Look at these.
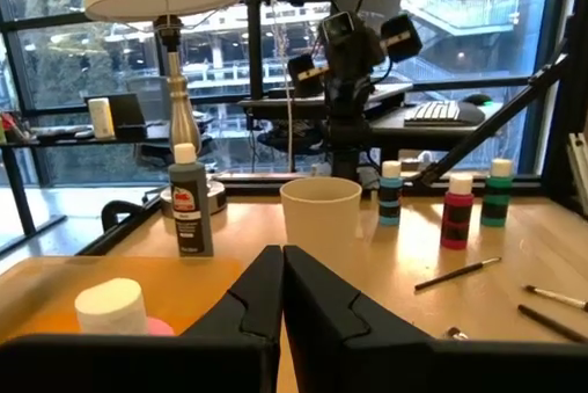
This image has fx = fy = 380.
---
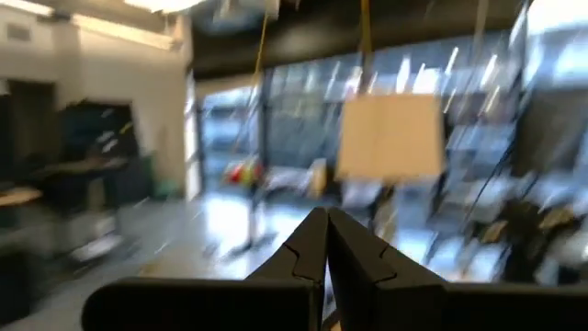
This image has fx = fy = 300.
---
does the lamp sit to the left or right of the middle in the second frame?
right
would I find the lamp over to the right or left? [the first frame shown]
left
